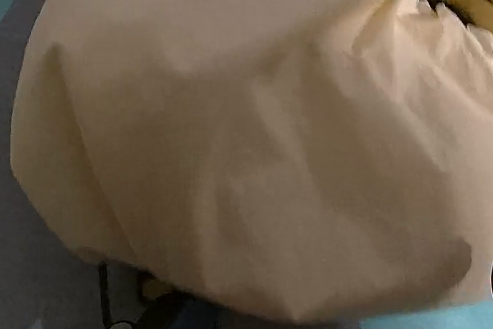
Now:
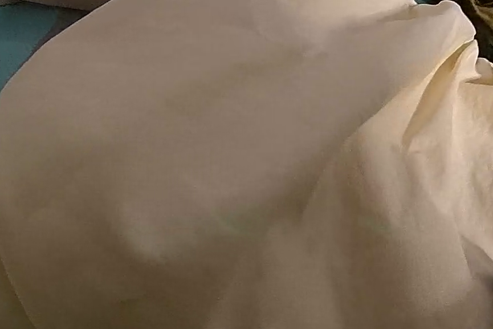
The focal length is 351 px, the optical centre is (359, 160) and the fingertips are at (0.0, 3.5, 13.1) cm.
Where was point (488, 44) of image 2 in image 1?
out of view
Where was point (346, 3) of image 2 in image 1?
out of view
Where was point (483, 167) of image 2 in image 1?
[427, 73]
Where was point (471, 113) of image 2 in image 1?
[411, 37]
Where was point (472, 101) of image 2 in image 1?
[412, 28]
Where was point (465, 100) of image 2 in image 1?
[406, 27]
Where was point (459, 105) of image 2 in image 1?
[401, 30]
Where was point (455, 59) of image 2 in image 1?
out of view
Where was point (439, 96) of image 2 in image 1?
[383, 21]
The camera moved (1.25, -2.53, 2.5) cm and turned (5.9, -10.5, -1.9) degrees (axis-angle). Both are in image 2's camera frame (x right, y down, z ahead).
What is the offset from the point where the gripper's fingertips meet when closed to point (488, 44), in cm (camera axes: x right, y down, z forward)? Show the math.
Same point in image 1: out of view, so can't triangulate
Estimated depth: about 30.5 cm
Right of the camera: about 12.3 cm
Down from the camera: about -11.1 cm
From the fingertips = (right, down, depth) - fingertips = (12.3, -11.1, 30.5) - (0.0, 3.5, 13.1) = (12.3, -14.6, 17.4) cm
Between the fingers? no
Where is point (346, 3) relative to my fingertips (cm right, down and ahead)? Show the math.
Same point in image 1: out of view, so can't triangulate
Estimated depth: about 14.8 cm
Right of the camera: about -0.6 cm
Down from the camera: about -7.1 cm
From the fingertips = (right, down, depth) - fingertips = (-0.6, -7.1, 14.8) - (0.0, 3.5, 13.1) = (-0.6, -10.6, 1.7) cm
Between the fingers? no
